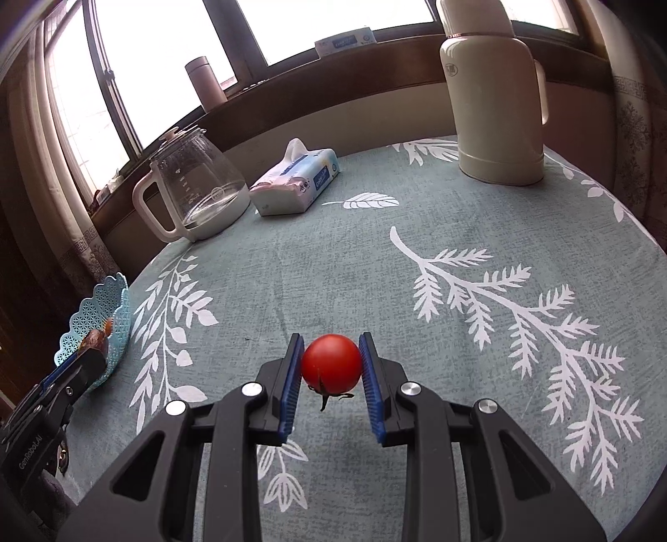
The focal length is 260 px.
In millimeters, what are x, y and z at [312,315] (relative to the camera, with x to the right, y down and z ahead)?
(-15, 31, 197)

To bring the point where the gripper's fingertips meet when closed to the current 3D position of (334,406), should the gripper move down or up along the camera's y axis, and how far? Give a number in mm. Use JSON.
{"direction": "down", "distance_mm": 41}

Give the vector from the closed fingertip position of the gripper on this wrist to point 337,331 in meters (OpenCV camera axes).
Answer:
(0.003, 0.003, 0.049)

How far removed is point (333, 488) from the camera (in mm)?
100

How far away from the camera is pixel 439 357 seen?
0.446ft

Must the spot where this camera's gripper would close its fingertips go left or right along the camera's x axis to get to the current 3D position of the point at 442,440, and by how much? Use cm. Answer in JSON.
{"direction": "right", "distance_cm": 2.9}

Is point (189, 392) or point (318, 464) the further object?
point (189, 392)

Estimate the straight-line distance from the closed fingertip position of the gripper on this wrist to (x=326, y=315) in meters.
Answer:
0.063

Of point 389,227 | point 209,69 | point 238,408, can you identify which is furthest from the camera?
point 209,69

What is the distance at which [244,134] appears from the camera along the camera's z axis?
1.703 feet

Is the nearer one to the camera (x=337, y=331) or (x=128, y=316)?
(x=337, y=331)

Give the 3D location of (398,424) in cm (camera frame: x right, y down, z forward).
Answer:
(2.0, 4.4, 6.6)

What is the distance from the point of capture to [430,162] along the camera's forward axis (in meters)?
0.337

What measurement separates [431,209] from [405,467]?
22.1 centimetres

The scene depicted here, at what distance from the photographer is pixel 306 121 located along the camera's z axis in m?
0.488

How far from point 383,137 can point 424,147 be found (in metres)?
0.155

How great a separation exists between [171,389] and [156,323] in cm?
12.4

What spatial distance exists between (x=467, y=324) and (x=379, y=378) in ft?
0.296

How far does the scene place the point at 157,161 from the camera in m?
0.329

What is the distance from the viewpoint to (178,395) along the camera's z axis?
0.177m

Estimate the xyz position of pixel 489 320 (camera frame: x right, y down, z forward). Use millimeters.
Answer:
(100, 29, 139)

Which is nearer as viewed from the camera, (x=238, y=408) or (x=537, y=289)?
(x=238, y=408)

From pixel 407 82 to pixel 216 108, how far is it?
1.446ft

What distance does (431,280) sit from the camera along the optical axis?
0.179m

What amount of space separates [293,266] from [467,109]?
0.876 ft

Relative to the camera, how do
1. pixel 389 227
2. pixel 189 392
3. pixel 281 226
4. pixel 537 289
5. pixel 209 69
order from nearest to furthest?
1. pixel 537 289
2. pixel 189 392
3. pixel 389 227
4. pixel 281 226
5. pixel 209 69

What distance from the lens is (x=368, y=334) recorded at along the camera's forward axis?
0.116m
